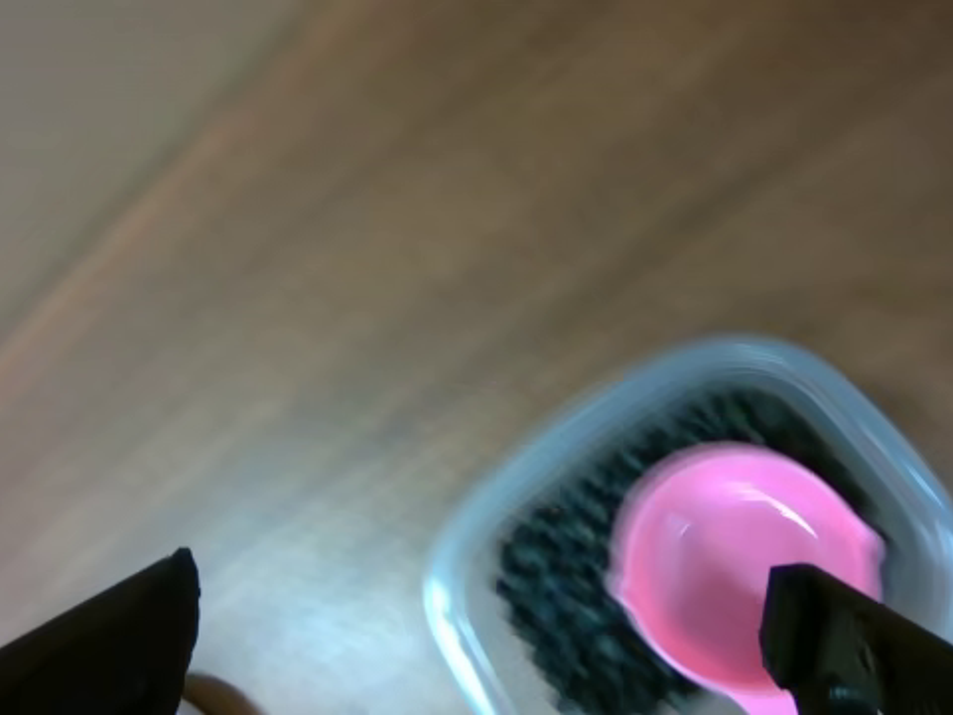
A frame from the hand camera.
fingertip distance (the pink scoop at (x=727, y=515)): 15 centimetres
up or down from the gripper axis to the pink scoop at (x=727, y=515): down
